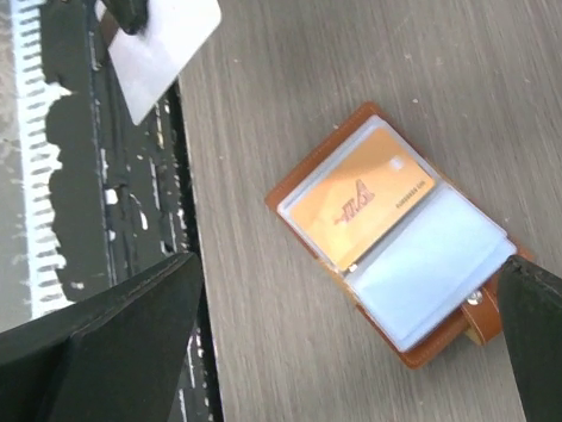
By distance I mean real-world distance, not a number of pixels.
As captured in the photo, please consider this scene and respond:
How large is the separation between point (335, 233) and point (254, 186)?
7.5 cm

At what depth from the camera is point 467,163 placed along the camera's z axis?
337mm

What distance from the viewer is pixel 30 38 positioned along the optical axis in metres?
0.452

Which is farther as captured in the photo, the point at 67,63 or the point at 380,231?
the point at 67,63

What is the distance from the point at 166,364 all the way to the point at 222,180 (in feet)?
0.863

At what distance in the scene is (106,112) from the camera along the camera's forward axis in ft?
1.386

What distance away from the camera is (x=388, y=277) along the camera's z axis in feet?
1.055

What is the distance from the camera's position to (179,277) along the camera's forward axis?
13.9 cm

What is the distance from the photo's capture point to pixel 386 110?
35.9 centimetres

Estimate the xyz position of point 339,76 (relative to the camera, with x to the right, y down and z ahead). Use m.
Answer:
(0.044, -0.098, 0.374)

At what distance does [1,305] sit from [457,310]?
336 millimetres

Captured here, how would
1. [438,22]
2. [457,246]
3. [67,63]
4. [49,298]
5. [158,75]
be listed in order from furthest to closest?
[67,63], [49,298], [438,22], [457,246], [158,75]

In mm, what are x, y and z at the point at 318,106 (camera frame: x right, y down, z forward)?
(28, -76, 375)

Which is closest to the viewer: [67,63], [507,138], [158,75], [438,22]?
[158,75]

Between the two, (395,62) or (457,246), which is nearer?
(457,246)

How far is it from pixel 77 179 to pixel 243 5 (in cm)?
18.5

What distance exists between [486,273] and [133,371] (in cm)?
23.8

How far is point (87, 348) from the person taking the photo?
0.311ft

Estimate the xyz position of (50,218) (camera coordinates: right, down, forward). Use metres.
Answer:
(-0.173, 0.006, 0.419)

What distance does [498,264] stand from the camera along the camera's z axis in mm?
294

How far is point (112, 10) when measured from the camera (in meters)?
0.193

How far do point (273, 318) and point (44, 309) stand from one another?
0.175 m

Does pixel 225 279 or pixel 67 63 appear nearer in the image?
pixel 225 279
